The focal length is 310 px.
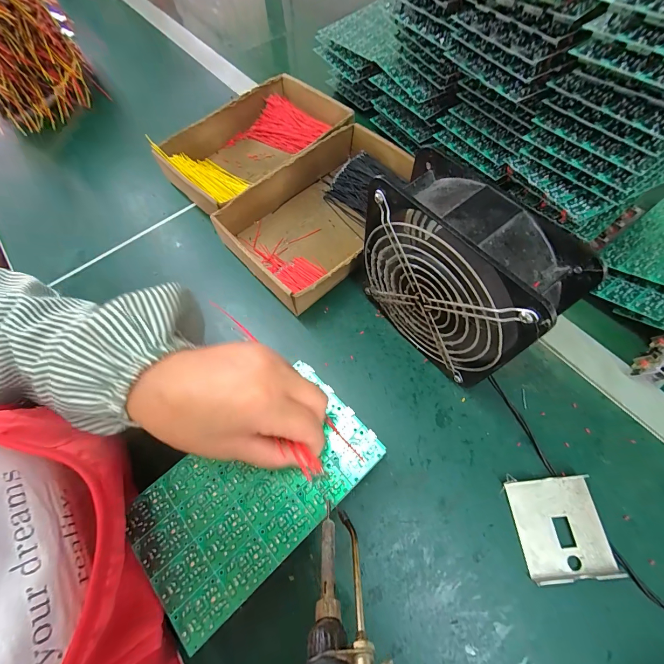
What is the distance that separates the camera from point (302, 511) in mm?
227

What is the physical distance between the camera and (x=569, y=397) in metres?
0.29

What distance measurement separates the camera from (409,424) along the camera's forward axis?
289 millimetres

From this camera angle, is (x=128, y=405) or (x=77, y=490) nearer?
(x=128, y=405)

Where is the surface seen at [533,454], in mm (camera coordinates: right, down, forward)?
(175, 106, 273)

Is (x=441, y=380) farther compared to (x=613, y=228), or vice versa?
(x=613, y=228)

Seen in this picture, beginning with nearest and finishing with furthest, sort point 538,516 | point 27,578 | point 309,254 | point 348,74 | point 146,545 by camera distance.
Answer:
point 27,578 < point 146,545 < point 538,516 < point 309,254 < point 348,74

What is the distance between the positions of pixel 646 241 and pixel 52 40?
0.86 m

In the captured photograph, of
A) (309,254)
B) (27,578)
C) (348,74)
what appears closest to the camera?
(27,578)

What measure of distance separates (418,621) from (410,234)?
11.02 inches

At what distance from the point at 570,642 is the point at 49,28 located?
97.4 centimetres

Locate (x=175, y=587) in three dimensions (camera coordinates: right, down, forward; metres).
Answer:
(-0.105, 0.171, 0.210)

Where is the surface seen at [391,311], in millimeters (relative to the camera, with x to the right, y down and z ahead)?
(58, -20, 310)

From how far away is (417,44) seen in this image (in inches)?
14.45

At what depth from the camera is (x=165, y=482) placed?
0.24 m

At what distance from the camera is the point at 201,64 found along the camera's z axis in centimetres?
56.9

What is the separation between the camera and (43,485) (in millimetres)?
202

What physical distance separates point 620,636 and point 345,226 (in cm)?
42.6

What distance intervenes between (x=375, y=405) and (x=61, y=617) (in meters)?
0.24

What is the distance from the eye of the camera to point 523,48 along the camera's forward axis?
0.920 feet

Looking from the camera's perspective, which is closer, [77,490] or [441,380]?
[77,490]

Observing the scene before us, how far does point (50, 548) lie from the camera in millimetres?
187

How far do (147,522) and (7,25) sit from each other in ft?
2.32
